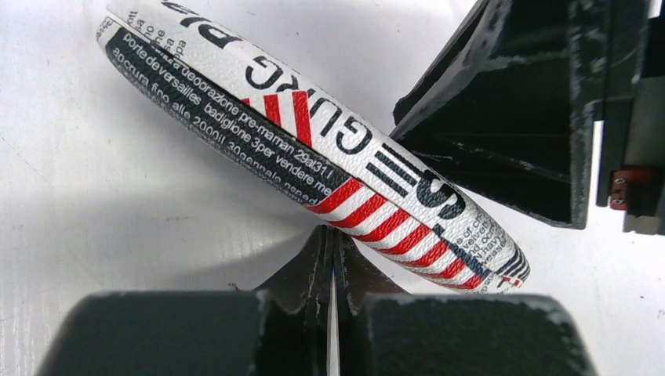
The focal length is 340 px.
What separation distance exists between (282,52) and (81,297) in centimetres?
13.9

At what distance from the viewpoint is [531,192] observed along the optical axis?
0.380 feet

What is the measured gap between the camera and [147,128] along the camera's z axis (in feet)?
0.465

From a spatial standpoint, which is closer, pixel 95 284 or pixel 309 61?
pixel 95 284

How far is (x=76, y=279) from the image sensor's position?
0.120 m

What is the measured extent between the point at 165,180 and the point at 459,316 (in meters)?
0.136

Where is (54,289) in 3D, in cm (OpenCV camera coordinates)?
(-9.8, 3.4, 11.6)

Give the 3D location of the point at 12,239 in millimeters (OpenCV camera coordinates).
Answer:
(-112, 17, 116)

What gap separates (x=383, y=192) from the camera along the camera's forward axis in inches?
3.90

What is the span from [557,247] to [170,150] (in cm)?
23.1

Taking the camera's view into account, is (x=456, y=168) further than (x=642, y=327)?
No

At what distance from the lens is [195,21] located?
0.097 m

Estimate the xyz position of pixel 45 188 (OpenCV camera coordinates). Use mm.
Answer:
(-107, -1, 123)

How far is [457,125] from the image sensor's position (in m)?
0.116

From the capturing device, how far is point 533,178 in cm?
11.5

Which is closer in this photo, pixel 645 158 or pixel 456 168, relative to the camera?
pixel 645 158

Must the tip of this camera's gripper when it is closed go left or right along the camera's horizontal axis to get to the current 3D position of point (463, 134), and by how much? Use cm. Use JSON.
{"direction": "right", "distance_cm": 4.5}

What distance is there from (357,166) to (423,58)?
14.9 centimetres

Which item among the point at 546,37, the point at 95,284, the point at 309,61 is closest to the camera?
the point at 546,37

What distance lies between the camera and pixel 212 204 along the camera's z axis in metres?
0.144

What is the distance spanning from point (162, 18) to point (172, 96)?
2.2 centimetres

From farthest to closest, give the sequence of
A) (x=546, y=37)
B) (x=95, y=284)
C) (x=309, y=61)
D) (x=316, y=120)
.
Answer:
1. (x=309, y=61)
2. (x=95, y=284)
3. (x=316, y=120)
4. (x=546, y=37)

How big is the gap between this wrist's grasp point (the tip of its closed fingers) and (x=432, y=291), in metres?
0.064

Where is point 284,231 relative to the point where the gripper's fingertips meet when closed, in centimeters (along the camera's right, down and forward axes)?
(-2.2, 0.0, 0.4)

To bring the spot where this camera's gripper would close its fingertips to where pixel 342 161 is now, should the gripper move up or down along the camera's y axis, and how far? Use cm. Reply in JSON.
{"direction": "up", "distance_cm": 2.7}

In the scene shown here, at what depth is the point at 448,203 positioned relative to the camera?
0.104 metres

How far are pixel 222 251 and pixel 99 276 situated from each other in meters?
0.043
